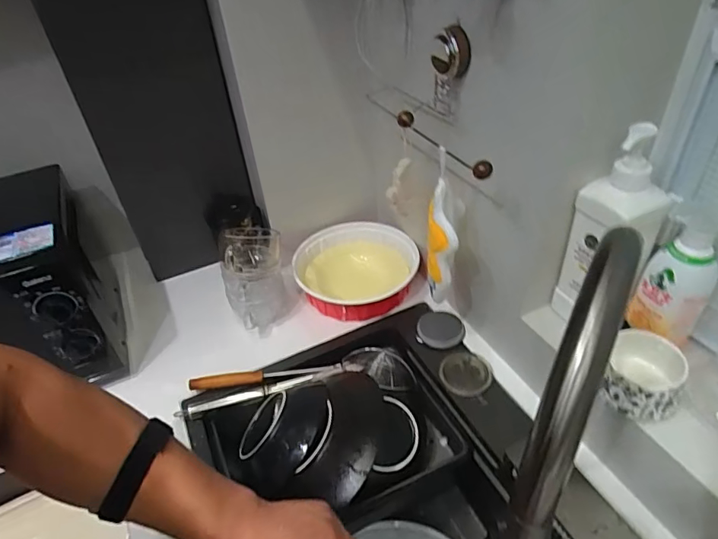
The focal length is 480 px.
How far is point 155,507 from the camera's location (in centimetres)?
40.8

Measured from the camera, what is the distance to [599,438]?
2.215 feet

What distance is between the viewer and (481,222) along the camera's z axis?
2.359ft

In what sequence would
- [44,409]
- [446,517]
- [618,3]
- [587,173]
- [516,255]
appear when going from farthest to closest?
[446,517]
[516,255]
[587,173]
[618,3]
[44,409]

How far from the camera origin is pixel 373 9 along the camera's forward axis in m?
0.758

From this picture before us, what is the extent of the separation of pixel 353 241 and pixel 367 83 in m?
0.307

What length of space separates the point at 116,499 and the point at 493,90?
613 mm

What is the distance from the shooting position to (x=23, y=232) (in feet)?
2.291

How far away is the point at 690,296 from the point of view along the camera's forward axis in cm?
56.3

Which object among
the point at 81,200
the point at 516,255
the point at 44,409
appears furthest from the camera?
the point at 81,200

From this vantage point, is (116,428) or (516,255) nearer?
(116,428)

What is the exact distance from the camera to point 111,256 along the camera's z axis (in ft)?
3.493

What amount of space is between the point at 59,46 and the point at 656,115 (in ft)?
3.019

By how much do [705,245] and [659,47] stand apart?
22.5 cm

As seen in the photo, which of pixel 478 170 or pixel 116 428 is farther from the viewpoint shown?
pixel 478 170

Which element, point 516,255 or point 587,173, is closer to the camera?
point 587,173

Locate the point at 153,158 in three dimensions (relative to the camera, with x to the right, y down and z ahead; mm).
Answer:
(-414, -223, 975)

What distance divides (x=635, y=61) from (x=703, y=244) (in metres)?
0.219

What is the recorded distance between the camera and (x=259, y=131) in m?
0.933

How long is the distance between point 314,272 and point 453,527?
0.525 meters

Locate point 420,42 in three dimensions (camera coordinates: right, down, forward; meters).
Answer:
(0.089, -0.330, 0.703)

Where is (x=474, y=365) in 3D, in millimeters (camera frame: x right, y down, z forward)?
(187, 156, 787)

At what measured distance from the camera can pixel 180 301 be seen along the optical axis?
41.42 inches
